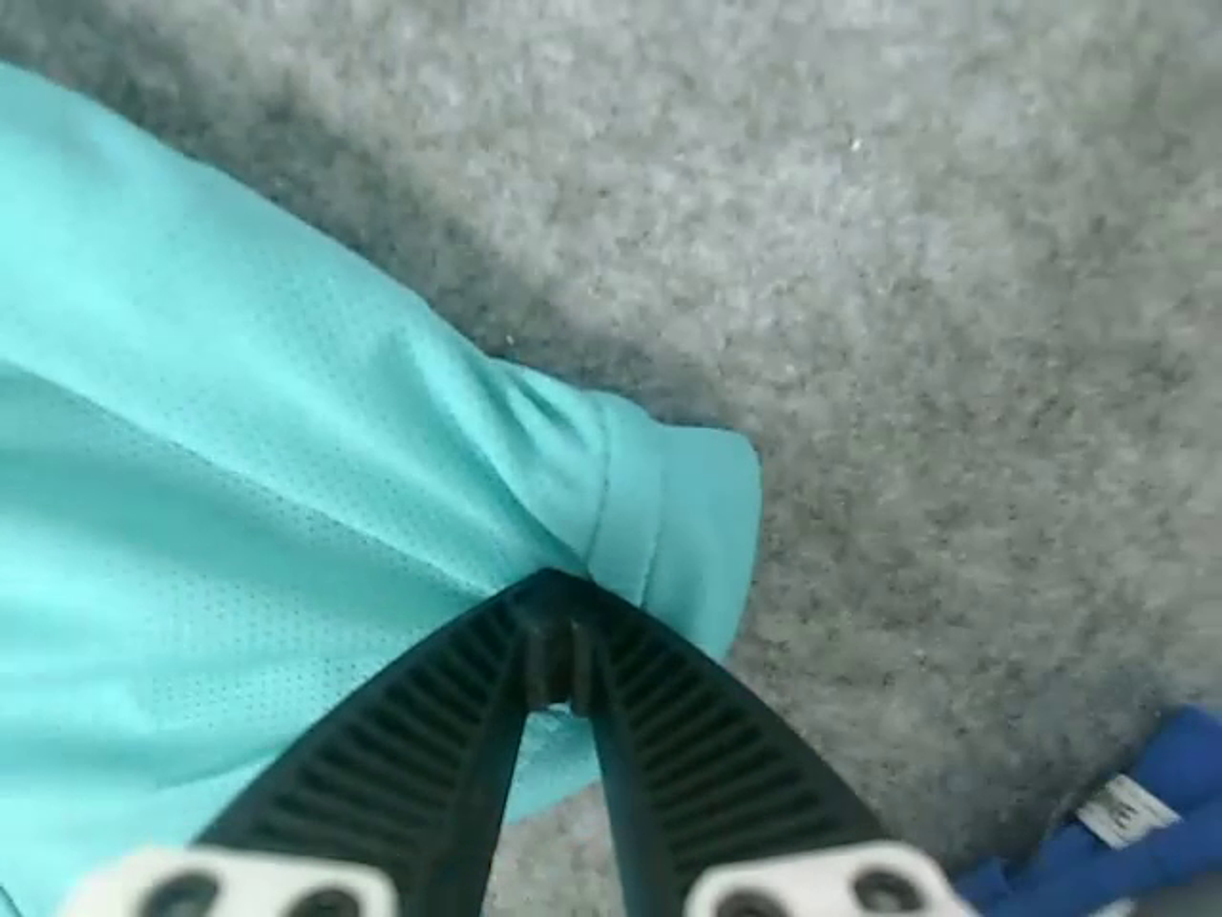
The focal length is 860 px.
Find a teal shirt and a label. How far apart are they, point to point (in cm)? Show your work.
Teal shirt: at (289, 497), depth: about 11.5 cm
Label: at (1127, 809), depth: about 13.4 cm
Difference in the image plane: about 13.2 cm
Depth difference = 13.4 - 11.5 = 1.9 cm
Straight-line distance = sqrt(difference in the image plane^2 + depth difference^2) = sqrt(13.2^2 + 1.9^2) = 13.3 cm
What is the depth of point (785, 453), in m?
0.122
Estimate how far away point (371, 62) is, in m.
0.102
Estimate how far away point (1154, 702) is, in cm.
14.0
